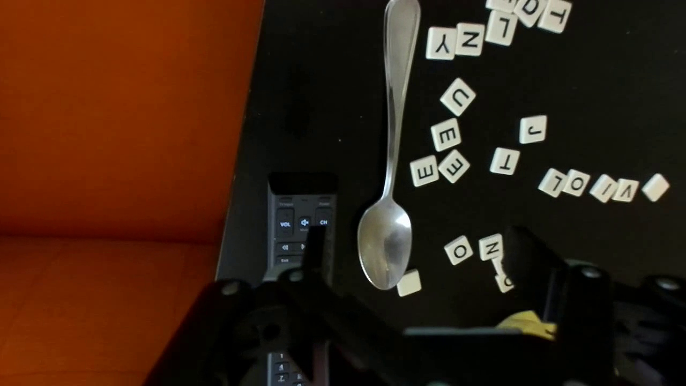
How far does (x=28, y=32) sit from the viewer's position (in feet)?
1.81

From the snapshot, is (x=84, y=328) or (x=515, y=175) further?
(x=84, y=328)

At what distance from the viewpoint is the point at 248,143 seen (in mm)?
251

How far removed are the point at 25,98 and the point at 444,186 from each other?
632mm

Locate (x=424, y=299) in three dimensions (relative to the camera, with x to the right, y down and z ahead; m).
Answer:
(0.065, 0.086, 0.322)

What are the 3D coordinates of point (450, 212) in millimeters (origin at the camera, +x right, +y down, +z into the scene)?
(80, 13, 299)

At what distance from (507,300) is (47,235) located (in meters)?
0.71

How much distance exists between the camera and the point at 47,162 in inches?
24.27

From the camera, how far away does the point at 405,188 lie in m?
0.28

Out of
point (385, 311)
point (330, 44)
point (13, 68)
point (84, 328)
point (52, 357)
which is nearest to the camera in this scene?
point (330, 44)

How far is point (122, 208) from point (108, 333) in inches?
8.65

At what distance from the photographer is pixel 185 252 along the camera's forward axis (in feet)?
2.29

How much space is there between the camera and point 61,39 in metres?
0.56

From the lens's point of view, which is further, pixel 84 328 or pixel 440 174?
pixel 84 328

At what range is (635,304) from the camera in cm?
11.3

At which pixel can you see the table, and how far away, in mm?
[314, 97], 250 mm

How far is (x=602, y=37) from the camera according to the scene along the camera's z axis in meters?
0.28

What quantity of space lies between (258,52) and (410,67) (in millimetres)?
96
